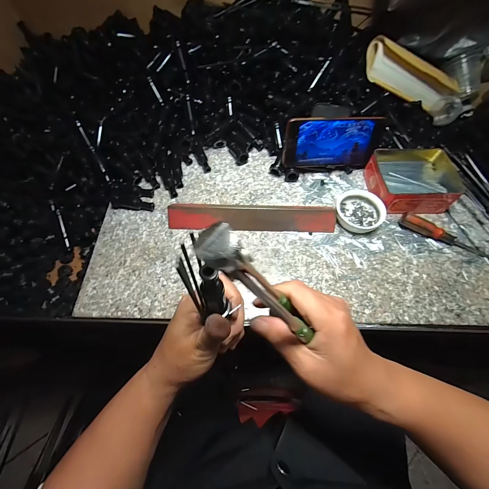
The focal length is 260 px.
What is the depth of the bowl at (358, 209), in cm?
41.3
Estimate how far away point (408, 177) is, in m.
0.410
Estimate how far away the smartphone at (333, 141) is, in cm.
43.7
